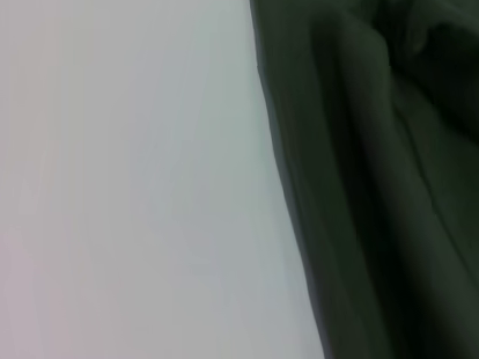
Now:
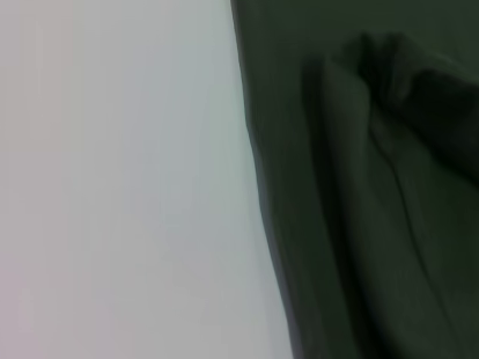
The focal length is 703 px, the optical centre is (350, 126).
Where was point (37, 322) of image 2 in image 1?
[61, 237]
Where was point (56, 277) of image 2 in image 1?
[79, 196]
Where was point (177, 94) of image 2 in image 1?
[195, 35]
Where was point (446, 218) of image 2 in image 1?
[454, 174]
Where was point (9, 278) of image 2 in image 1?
[34, 193]
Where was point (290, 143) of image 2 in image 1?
[305, 90]
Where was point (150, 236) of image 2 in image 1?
[170, 166]
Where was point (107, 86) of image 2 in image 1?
[127, 21]
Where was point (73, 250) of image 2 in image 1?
[95, 173]
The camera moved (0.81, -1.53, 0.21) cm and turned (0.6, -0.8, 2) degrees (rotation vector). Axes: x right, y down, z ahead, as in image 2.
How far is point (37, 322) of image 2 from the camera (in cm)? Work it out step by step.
Same point in image 1: (61, 237)
Lens distortion: small
With the camera's turn undone = (61, 237) rotated by (-0.6, 0.8, -2) degrees = (76, 254)
Shift in y = 254 − 322 = -68 px
Pixels from centre = 254 − 126 = 128 px
Depth = (focal length × move down − pixels from centre × move ahead) ÷ shift = (703 × (-1.53) − 128 × 0.21) ÷ (-68) = (-1075.59 − 26.88) ÷ (-68) = -1102.47 ÷ (-68) = 16.2 cm
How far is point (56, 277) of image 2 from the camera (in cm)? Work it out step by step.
Same point in image 1: (79, 196)
Lens distortion: small
With the camera's turn undone = (79, 196) rotated by (-0.6, 0.8, -2) degrees = (93, 212)
Shift in y = 212 − 277 = -65 px
Pixels from centre = 212 − 126 = 86 px
Depth = (focal length × move down − pixels from centre × move ahead) ÷ shift = (703 × (-1.53) − 86 × 0.21) ÷ (-65) = (-1075.59 − 18.06) ÷ (-65) = -1093.65 ÷ (-65) = 16.8 cm
